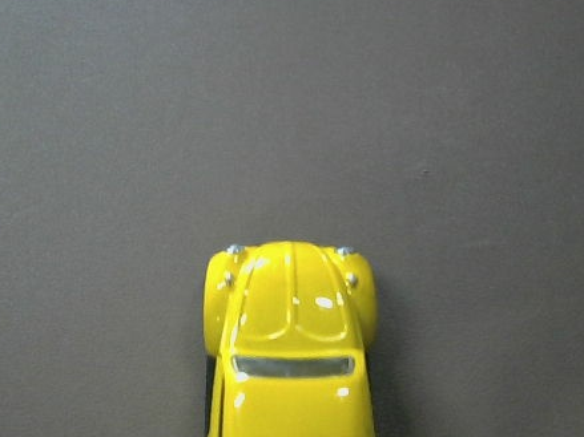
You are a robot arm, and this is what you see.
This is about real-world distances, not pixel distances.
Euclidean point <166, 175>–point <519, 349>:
12.1 centimetres
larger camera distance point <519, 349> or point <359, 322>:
point <519, 349>
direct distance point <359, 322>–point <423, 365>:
3.7 centimetres
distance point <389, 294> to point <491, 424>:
4.7 centimetres
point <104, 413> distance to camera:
17.7 centimetres
